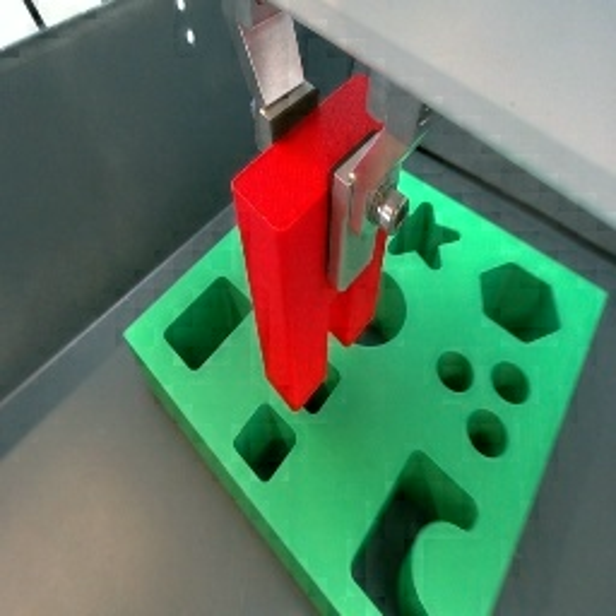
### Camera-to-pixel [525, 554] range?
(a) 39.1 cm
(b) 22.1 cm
b

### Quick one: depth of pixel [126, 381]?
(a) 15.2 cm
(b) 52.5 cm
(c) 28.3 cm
c

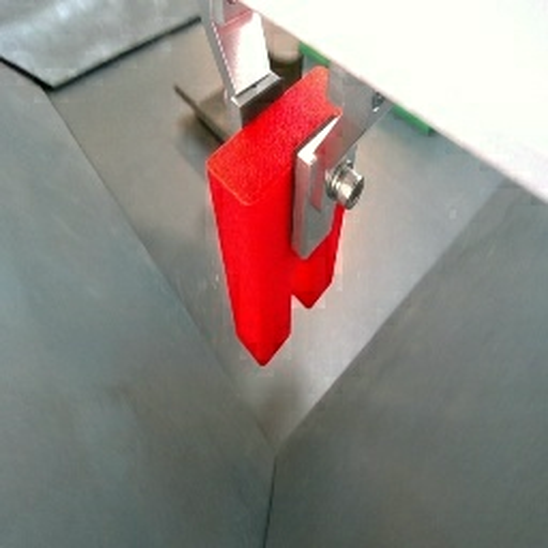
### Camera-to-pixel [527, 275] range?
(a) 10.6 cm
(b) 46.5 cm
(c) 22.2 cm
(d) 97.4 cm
c

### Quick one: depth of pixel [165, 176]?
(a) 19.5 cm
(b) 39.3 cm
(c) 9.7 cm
b

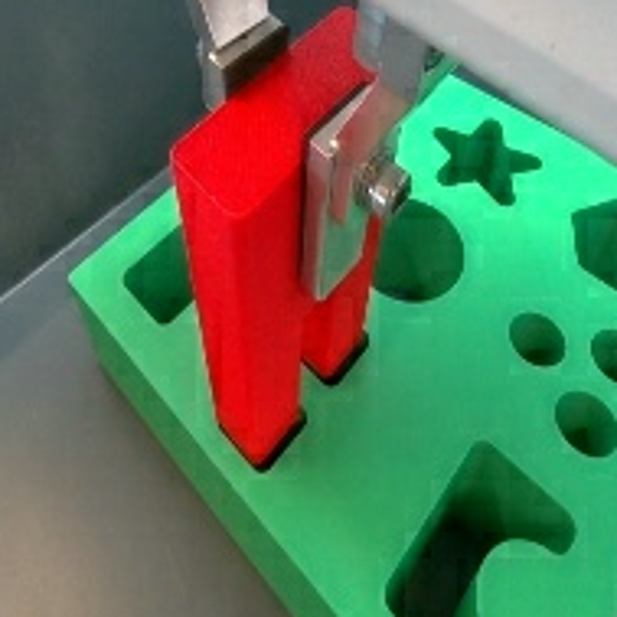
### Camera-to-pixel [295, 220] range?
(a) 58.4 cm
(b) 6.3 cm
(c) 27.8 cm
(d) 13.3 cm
d

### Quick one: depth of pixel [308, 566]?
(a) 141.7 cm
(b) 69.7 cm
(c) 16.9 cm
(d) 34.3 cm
c

